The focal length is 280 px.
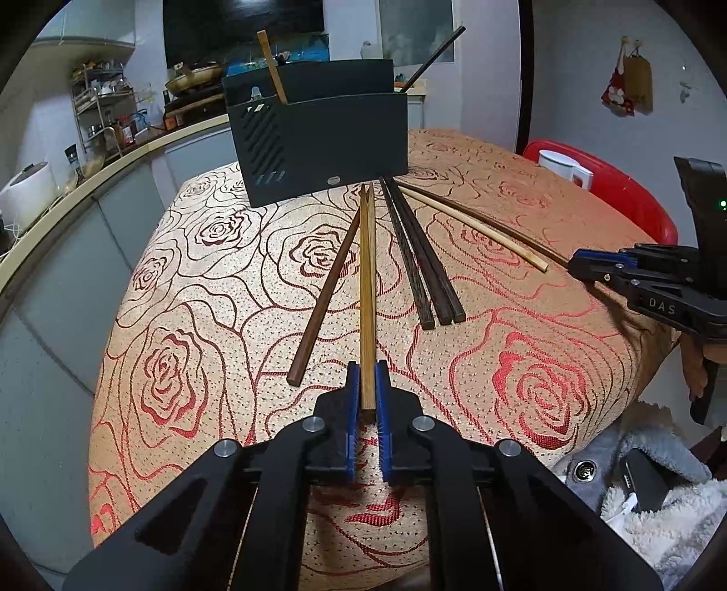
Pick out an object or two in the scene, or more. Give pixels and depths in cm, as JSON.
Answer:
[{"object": "tan chopstick", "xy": [367, 291], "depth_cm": 17.5}, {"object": "black utensil holder", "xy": [318, 146], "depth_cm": 28.1}, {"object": "reddish-brown chopstick", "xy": [325, 291], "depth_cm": 18.7}, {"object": "pale chopstick", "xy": [477, 227], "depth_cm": 23.2}, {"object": "rose-patterned desk", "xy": [205, 364], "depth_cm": 14.8}]

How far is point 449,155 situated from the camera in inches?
16.39

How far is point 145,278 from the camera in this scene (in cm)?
22.2

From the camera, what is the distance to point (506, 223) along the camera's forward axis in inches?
9.59

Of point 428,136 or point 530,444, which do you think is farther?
point 428,136

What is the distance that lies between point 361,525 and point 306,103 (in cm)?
34.2

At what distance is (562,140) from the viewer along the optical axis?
1.449 metres

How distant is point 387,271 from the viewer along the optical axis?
0.198 meters

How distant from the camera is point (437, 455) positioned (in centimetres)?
6.5

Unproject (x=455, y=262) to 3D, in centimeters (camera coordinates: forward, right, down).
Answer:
(20.2, 7.0, -3.0)

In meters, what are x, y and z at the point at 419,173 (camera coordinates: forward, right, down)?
(0.348, 0.076, -0.174)

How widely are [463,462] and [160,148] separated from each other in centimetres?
127.7

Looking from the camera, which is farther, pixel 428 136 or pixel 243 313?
pixel 428 136

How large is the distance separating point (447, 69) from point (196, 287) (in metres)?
1.115

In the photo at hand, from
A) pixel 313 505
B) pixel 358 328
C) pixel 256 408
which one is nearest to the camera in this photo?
pixel 313 505

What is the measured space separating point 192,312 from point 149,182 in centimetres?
106.8

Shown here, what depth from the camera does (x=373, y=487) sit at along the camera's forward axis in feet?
0.320

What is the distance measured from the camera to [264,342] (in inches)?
6.25
